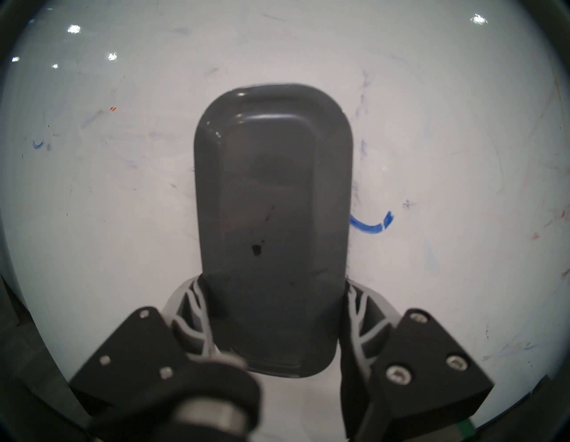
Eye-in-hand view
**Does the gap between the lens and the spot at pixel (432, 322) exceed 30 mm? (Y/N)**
Y.

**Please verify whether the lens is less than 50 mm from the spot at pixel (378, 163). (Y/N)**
N.

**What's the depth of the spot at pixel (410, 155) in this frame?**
About 84 mm.

